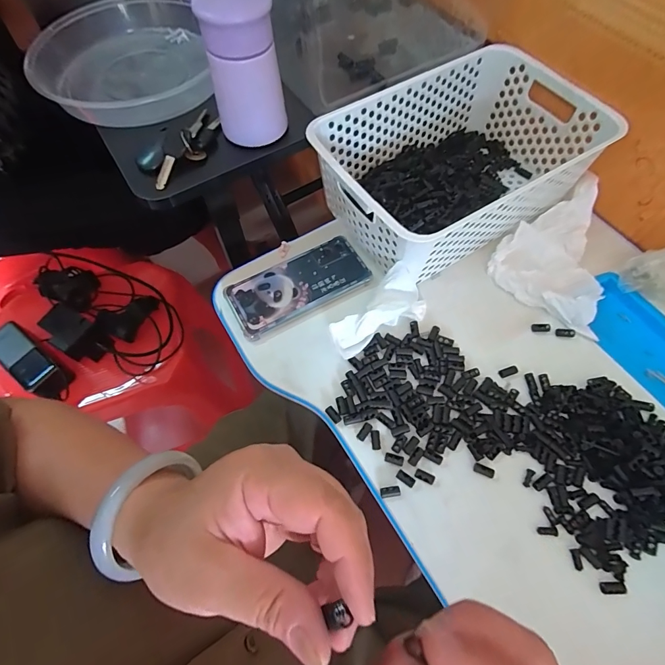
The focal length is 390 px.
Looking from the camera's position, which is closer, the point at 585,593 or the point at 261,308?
the point at 585,593

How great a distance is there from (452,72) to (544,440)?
462 millimetres

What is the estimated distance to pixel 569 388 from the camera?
0.405 metres

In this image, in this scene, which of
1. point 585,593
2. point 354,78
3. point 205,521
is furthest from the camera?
point 354,78

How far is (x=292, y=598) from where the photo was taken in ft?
0.486

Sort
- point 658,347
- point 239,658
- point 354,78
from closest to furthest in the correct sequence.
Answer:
point 239,658, point 658,347, point 354,78

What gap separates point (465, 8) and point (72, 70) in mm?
556

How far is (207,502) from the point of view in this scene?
0.546 feet

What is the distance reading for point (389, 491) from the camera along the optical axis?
0.362 meters

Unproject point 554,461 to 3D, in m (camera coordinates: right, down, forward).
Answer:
(0.213, 0.125, 0.375)

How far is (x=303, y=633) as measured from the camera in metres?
0.140

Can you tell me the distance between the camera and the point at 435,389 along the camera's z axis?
40.8 centimetres

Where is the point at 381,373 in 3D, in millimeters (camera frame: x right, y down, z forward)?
(52, 44, 415)

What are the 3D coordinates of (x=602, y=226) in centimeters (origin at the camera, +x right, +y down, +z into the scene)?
(37.5, -14.7, 54.2)

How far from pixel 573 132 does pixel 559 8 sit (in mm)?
155

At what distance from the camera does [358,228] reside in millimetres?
449

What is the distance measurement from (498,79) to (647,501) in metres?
0.533

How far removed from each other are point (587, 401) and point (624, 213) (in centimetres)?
27.1

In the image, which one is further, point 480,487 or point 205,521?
point 480,487

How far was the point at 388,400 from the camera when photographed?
1.326 ft

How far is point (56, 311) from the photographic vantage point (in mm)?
614

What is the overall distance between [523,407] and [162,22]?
690 millimetres

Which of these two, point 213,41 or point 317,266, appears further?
point 317,266
